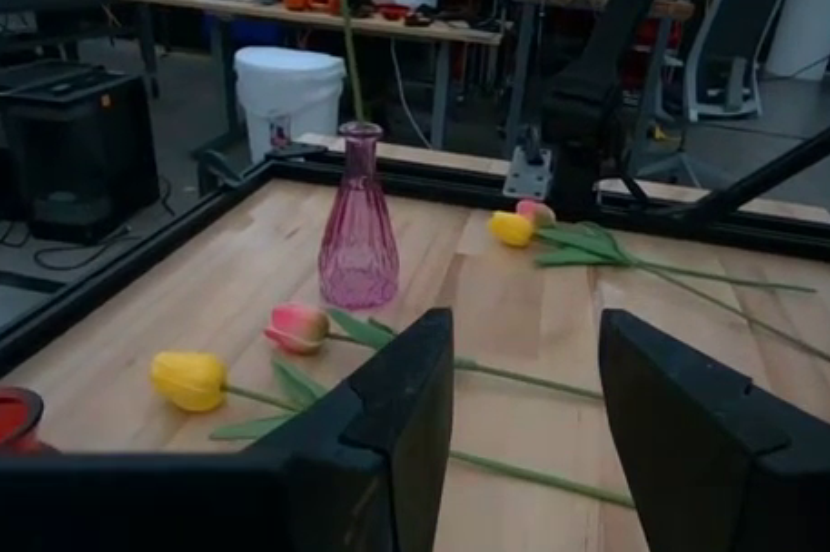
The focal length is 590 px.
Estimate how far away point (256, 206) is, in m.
0.65
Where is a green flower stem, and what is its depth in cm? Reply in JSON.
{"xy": [511, 471], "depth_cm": 35.1}
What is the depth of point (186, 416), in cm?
36.5
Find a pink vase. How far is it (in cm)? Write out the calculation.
Location: (358, 247)
Edge pixels: (358, 122), (358, 307)
Span in the image = 307 − 122 = 185 px
Physical span ≈ 15.2 cm
Depth = focal length × physical span / span in the image = 590 × 15.2 / 185 = 48.5 cm
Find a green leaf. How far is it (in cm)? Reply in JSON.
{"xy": [220, 433], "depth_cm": 34.8}
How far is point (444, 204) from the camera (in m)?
0.70
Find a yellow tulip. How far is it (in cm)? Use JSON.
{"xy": [511, 226], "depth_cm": 61.1}
